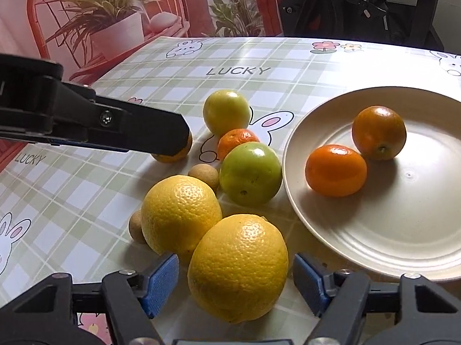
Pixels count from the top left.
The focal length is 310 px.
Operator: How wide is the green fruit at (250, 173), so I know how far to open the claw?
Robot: about 44 millimeters
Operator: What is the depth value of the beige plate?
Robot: about 178 millimeters
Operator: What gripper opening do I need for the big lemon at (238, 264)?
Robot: about 50 millimeters
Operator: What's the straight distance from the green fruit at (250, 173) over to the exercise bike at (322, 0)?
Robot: about 1078 millimeters
